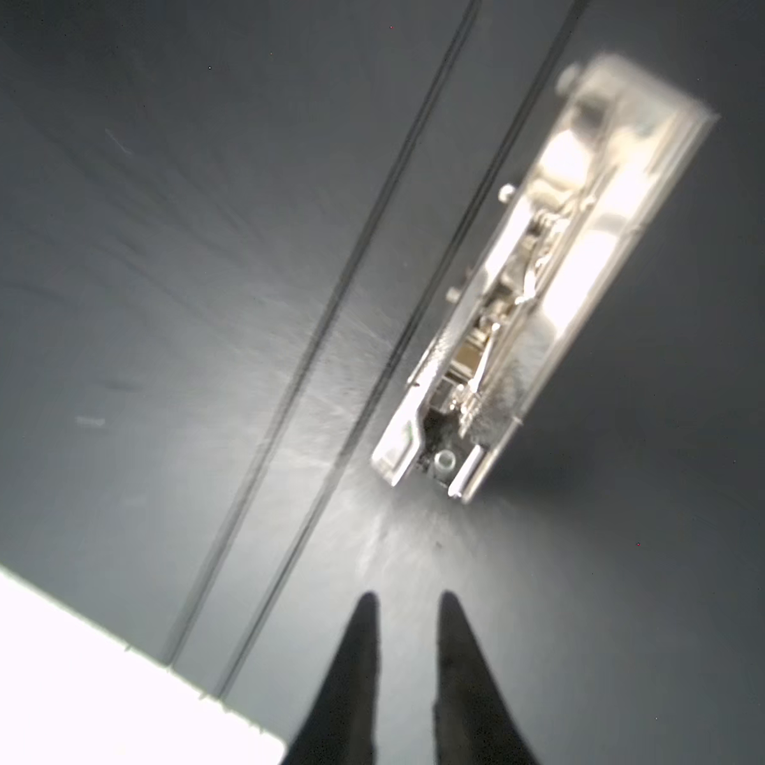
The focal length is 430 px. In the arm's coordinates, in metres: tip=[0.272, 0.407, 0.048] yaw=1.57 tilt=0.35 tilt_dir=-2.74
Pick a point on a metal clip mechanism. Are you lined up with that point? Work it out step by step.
Metal clip mechanism: pixel (629, 129)
Where the gripper would land: (420, 543)
Offset right in the image ~ 0.048 m
Offset up in the image ~ 0.100 m
Image right, in the arm's axes = (cos(yaw), sin(yaw)) = (cos(1.57), sin(1.57)) = (0.001, 1.000)
Image up, in the arm's axes = (-sin(yaw), cos(yaw)) = (-1.000, 0.001)
Move = offset right * image right + offset up * image up = 0.048 * (0.001, 1.000) + 0.100 * (-1.000, 0.001) = (-0.100, 0.048) m
Goal = tip + move = (0.272, 0.407) + (-0.100, 0.048) = (0.172, 0.455) m
Length of the move = sqrt((-0.100)**2 + 0.048**2) = 0.111 m
Lined up (within 0.02 m)? 0.111 >= 0.02, so no
